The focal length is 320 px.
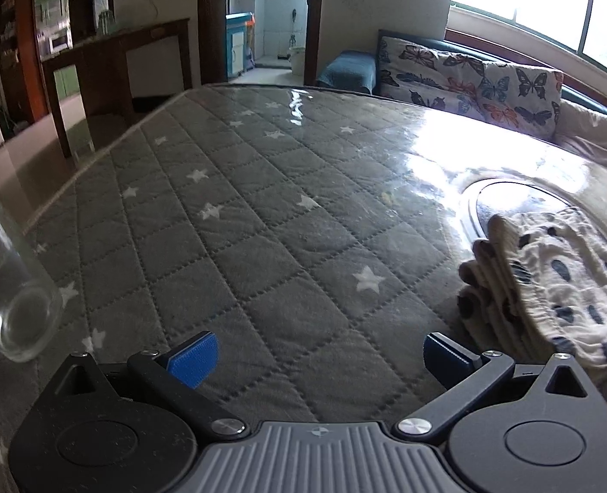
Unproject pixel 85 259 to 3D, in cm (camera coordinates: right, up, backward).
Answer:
(-18.2, -0.9, -22.1)

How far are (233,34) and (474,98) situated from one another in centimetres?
231.7

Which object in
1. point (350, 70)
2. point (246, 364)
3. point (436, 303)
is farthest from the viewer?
point (350, 70)

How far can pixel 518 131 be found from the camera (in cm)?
143.0

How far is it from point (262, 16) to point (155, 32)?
2393mm

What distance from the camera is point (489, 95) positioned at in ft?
4.627

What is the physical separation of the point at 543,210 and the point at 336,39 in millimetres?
1830

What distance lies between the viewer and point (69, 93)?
276.8 centimetres

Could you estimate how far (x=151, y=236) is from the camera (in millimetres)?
243

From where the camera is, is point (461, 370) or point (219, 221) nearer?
point (461, 370)

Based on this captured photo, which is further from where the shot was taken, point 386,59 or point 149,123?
point 386,59

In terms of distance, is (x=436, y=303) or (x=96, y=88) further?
(x=96, y=88)

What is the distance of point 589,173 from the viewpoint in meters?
0.419

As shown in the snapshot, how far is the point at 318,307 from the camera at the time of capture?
200 mm

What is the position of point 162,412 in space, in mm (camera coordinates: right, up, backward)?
(-33, -37, -61)

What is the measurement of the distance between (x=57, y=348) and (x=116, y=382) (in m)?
0.135

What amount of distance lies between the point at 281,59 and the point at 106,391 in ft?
13.350

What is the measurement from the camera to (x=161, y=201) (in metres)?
0.278

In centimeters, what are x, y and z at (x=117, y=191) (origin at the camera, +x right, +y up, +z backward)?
(-19.7, 5.9, -29.3)

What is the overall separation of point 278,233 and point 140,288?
0.372ft

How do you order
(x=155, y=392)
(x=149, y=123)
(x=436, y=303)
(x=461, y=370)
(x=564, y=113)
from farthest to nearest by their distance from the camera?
(x=564, y=113), (x=149, y=123), (x=436, y=303), (x=461, y=370), (x=155, y=392)

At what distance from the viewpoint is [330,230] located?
0.837 ft

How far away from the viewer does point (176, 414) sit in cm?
6.6
